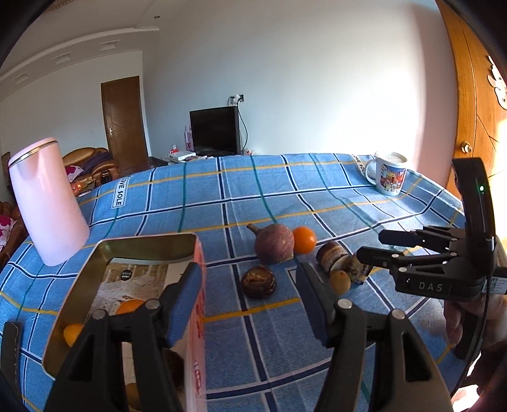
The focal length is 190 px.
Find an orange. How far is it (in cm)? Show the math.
Location: (305, 239)
Opposite edges: (303, 226), (305, 253)
Size in pixels = √((305 − 303)² + (253 − 226)²) = 27 px
Real size ≈ 3.5 cm
Distance from the camera = focal length × real size ÷ size in pixels = 190 × 3.5 ÷ 27 = 24.6 cm
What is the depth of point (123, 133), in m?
3.23
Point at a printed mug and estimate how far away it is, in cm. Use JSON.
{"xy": [391, 163], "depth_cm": 34.5}
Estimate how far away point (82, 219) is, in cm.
28.0
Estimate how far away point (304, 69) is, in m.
1.01
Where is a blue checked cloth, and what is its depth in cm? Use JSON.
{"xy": [266, 361], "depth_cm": 13.0}
